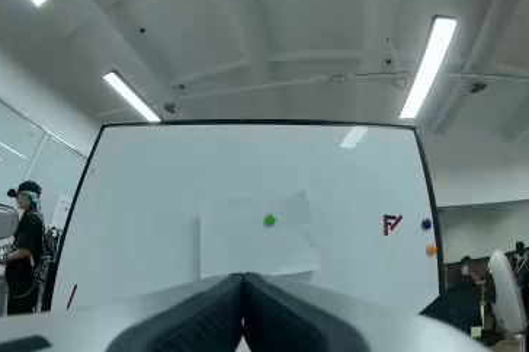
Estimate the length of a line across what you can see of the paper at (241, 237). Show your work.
True size: about 30.5 cm
Edges: (200, 242), (311, 230)
Size in the image = sqrt((311 - 200)^2 + (242 - 230)^2) = 112 px
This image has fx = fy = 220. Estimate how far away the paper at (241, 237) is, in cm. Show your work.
Depth = focal length * true size / size in the image = 220 * 30.5 / 112 = 59.9 cm
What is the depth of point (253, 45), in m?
2.778
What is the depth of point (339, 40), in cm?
251.2
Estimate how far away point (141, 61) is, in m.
2.995
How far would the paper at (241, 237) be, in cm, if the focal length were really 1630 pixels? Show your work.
Depth = focal length * true size / size in the image = 1630 * 30.5 / 112 = 443.9 cm
